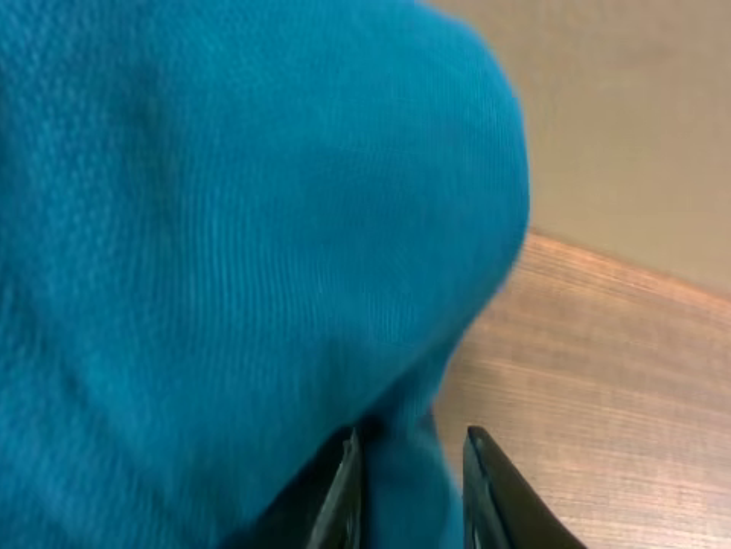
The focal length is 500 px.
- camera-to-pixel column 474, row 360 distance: 25.6 cm.
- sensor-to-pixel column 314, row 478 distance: 7.3 cm.
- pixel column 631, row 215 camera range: 29.2 cm.
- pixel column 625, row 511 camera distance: 23.2 cm.
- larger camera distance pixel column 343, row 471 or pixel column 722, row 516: Pixel column 722, row 516.
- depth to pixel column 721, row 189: 26.3 cm.
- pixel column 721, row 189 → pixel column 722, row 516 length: 18.0 cm.
